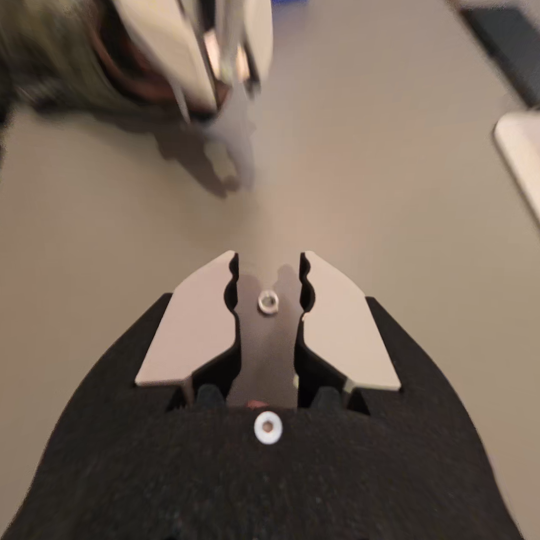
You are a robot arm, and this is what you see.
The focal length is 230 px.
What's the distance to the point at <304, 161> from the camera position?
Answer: 23.9 cm, roughly.
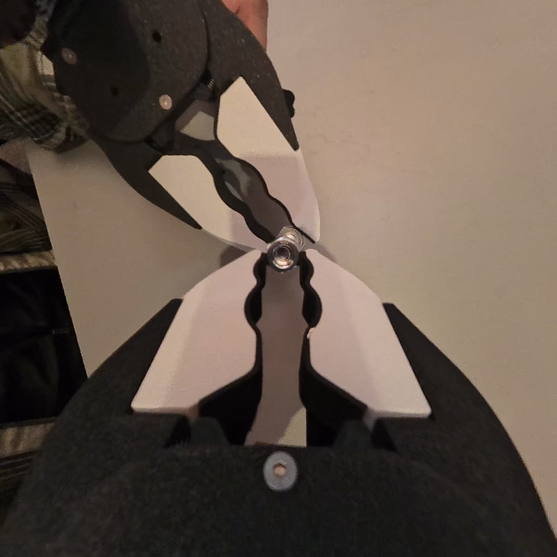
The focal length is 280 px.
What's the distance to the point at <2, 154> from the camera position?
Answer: 36.1 cm, roughly.
